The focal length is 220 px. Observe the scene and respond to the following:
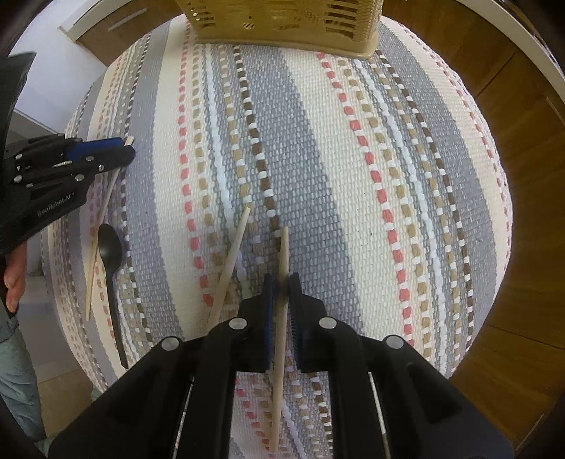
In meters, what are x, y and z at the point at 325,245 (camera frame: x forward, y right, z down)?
(0.128, 0.026, 0.009)

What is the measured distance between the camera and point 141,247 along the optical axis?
0.146 m

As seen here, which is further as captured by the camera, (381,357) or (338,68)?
(338,68)

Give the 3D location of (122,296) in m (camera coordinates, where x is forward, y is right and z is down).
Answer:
(0.146, -0.139, 0.058)

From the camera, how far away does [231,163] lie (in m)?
0.140

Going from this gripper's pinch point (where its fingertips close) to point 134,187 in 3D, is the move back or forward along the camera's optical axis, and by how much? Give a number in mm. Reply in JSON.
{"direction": "forward", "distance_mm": 22}

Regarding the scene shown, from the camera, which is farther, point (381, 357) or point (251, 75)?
point (251, 75)

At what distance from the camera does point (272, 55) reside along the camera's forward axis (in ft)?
0.474

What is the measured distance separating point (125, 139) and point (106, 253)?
11.0 cm

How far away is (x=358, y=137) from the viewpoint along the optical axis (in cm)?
12.9

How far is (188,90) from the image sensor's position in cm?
15.3

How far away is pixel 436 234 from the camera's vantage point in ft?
0.388

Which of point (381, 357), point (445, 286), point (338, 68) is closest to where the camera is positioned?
point (381, 357)

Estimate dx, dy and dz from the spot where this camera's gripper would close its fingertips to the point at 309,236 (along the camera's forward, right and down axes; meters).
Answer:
(0.000, 0.016, -0.033)

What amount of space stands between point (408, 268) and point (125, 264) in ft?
0.700

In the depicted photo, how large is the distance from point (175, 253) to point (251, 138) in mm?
97

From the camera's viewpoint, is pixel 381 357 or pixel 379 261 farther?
pixel 379 261

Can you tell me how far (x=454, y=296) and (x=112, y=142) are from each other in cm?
30.0

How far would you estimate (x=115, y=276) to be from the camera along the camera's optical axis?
0.149 m

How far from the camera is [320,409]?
0.119m

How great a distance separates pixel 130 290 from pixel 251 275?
0.111m

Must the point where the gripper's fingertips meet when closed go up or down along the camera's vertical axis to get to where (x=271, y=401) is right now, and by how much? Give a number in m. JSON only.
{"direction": "down", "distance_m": 0.091}

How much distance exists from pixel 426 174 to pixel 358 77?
0.297 feet

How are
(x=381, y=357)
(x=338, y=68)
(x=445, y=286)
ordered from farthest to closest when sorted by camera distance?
(x=338, y=68) → (x=445, y=286) → (x=381, y=357)

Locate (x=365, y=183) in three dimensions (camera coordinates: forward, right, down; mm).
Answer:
(127, 53, -29)

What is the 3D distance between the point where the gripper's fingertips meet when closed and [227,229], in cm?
5.1

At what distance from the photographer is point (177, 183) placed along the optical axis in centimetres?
14.5
